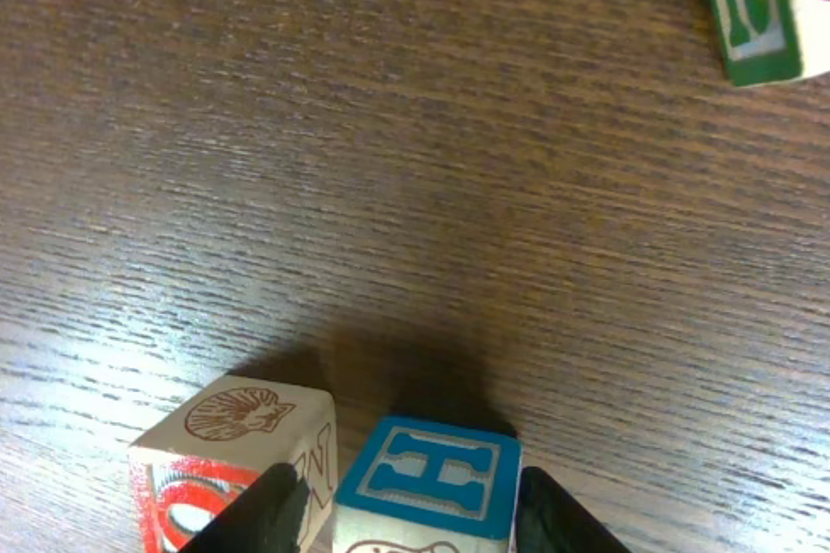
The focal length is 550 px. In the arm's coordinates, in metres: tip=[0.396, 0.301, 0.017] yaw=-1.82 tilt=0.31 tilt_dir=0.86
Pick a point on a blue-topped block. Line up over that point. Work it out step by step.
Blue-topped block: pixel (433, 474)
Going straight down, the gripper lands at: (403, 493)
Offset right in the picture: about 0.004 m
Offset up in the picture: about 0.000 m
Picture right, in the arm's axes = (cos(yaw), sin(yaw)) = (cos(-1.82), sin(-1.82)) = (-0.247, -0.969)
Picture up, in the arm's axes = (-sin(yaw), cos(yaw)) = (0.969, -0.247)
Move = offset right * picture right + offset up * picture up = 0.004 * (-0.247, -0.969) + 0.000 * (0.969, -0.247) = (-0.001, -0.004) m
New position = tip + move = (0.396, 0.301) + (-0.001, -0.004) = (0.395, 0.297) m
Length of the move = sqrt((-0.001)^2 + (-0.004)^2) = 0.004 m
Lined up to begin with (within 0.02 m)? 0.004 < 0.02, so yes
